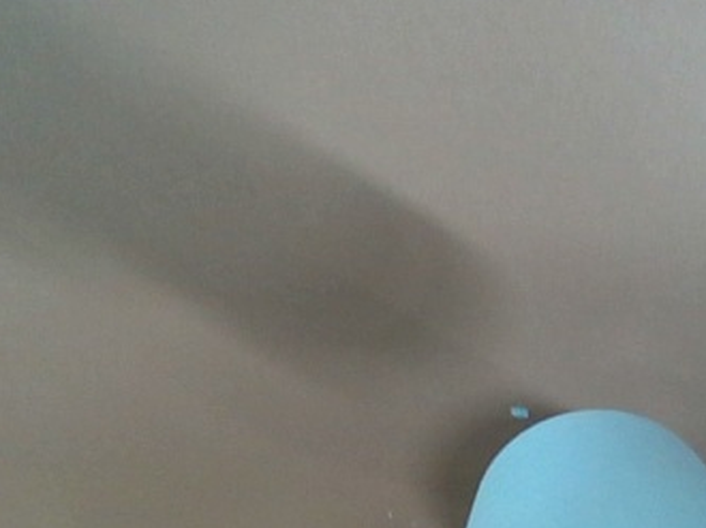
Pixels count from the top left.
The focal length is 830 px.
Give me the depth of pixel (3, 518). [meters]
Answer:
Maybe 0.372 m.
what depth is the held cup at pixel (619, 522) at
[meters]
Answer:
It's about 0.130 m away.
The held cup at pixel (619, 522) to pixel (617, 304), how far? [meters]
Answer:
About 0.181 m.
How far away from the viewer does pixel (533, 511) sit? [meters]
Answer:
It's about 0.150 m away.
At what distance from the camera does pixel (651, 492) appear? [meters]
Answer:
About 0.143 m.
